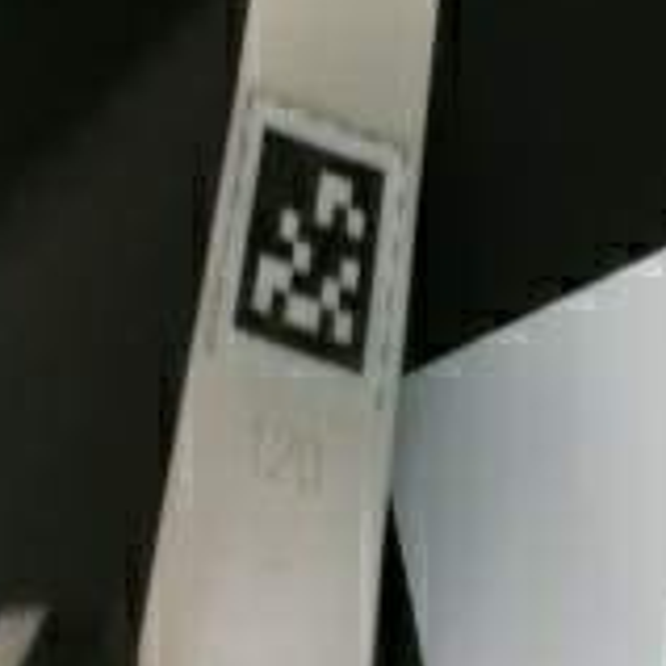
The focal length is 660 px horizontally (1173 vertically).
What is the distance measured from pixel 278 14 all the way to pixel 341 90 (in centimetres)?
1.3

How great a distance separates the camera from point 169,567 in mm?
93

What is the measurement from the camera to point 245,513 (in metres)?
0.095

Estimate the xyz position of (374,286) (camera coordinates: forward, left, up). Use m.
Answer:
(0.102, -0.006, 0.004)

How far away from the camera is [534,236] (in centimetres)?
13.7

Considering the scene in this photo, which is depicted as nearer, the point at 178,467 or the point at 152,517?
the point at 178,467

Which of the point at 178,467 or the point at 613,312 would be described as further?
the point at 613,312

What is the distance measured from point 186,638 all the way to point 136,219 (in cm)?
5.8

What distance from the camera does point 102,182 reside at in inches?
5.29

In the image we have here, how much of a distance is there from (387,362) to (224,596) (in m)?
0.030

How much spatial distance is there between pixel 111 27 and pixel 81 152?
1.7 cm

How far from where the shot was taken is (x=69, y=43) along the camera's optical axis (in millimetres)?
139

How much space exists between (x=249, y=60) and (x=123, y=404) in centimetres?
4.6

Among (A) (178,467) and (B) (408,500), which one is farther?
(B) (408,500)

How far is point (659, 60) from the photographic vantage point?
0.477ft

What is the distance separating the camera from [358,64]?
0.355ft

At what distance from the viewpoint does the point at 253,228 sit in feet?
0.337

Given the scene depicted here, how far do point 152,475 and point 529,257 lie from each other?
79 millimetres

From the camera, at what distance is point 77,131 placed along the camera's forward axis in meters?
0.136

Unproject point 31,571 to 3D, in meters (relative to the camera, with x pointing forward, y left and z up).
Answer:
(0.121, 0.053, -0.024)

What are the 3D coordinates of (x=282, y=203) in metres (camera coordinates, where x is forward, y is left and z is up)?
(0.104, 0.008, 0.011)
